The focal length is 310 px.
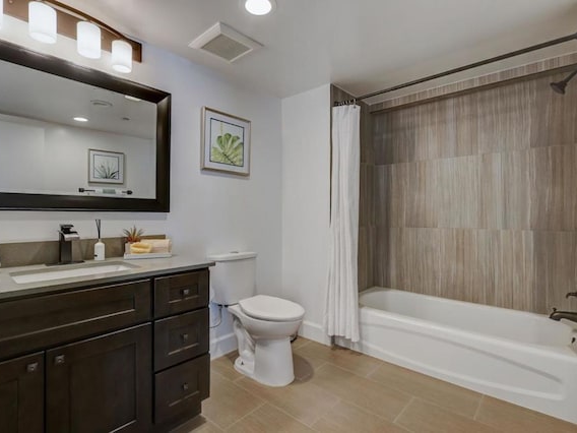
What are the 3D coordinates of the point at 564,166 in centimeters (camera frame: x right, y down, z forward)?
(195, -36, 218)

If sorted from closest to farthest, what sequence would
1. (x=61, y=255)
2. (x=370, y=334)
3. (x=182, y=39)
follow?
(x=61, y=255) < (x=182, y=39) < (x=370, y=334)

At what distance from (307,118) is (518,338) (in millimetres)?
2404

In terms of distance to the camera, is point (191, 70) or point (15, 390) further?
point (191, 70)

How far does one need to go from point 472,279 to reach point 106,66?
307 cm

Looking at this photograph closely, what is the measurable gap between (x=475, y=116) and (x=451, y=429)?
2.28 meters

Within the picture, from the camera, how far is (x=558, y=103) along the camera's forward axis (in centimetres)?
221

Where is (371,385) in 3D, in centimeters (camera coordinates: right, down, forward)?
(54, 111, 201)

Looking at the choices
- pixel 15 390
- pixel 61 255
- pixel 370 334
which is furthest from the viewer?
pixel 370 334

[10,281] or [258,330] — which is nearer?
[10,281]

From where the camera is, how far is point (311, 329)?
2.73 meters

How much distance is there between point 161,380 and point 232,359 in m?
0.98

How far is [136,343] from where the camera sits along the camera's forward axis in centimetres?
138

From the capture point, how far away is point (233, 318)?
2435 millimetres

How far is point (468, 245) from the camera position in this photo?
259 cm

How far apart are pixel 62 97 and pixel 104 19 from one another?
509 mm

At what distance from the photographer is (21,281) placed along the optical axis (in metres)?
1.35

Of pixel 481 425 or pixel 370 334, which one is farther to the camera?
pixel 370 334

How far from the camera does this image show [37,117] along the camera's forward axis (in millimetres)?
1559

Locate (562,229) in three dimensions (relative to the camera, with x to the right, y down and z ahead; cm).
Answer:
(195, 9, 219)

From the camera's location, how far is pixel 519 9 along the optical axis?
167cm

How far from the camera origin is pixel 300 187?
282 centimetres

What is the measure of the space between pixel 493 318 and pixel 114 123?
3.02 metres
